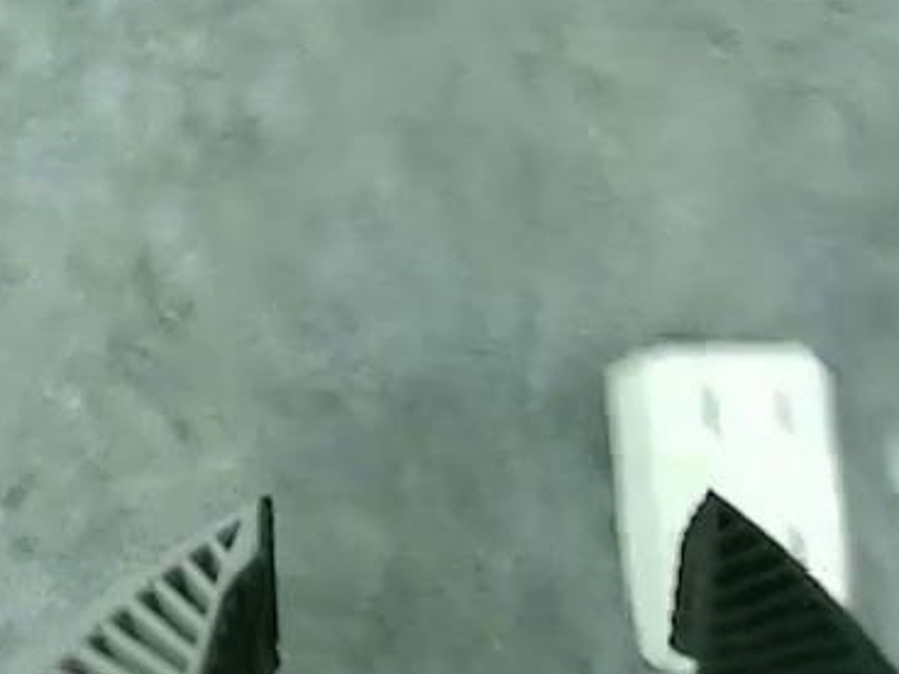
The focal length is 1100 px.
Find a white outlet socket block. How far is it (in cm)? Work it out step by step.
Position in the image: (731, 421)
Endpoints: (619, 515), (840, 492)
Size in pixels = √((840 − 619)² + (515 − 492)²) = 222 px
Real size ≈ 3.4 cm
Depth = focal length × real size / size in pixels = 1100 × 3.4 / 222 = 16.8 cm
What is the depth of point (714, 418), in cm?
17.1
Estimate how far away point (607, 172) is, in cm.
20.5
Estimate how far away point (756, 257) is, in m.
0.20
